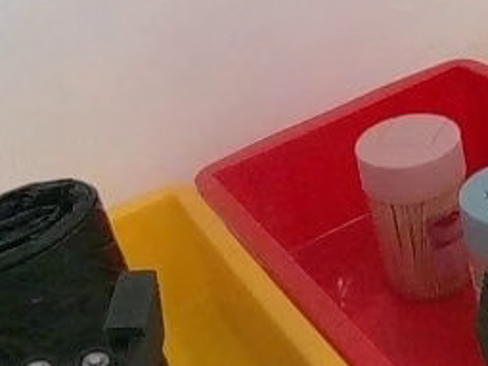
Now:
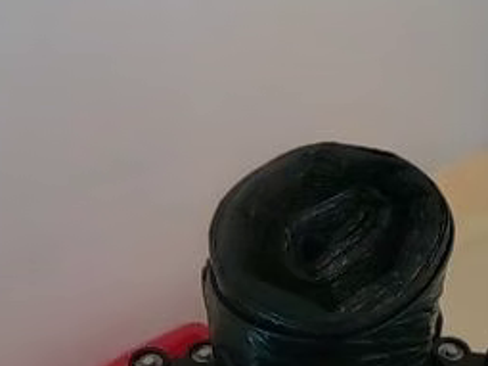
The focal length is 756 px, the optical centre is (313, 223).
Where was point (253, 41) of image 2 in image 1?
out of view
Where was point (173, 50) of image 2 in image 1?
out of view
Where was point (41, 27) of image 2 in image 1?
out of view
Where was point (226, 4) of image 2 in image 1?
out of view
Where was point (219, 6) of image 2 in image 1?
out of view
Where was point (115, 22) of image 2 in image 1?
out of view
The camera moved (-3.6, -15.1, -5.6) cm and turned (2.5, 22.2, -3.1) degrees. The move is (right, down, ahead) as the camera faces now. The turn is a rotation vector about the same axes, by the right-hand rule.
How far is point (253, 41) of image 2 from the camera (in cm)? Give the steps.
Same point in image 1: out of view, so can't triangulate
Estimated depth: about 52.5 cm
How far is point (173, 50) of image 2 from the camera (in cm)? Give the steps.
Same point in image 1: out of view, so can't triangulate
Estimated depth: about 48.1 cm
